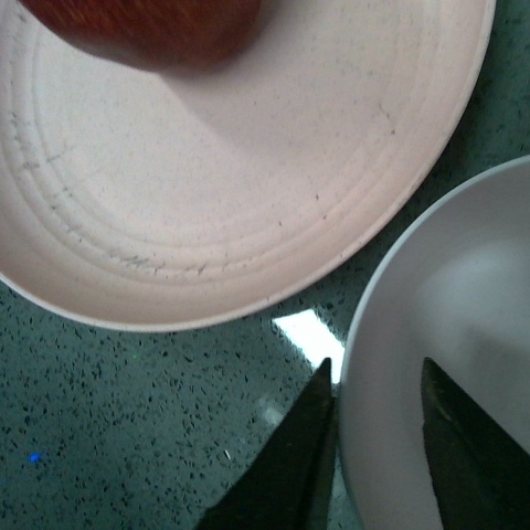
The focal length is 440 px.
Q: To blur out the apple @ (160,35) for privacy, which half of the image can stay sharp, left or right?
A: right
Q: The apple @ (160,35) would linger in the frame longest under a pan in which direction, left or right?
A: left
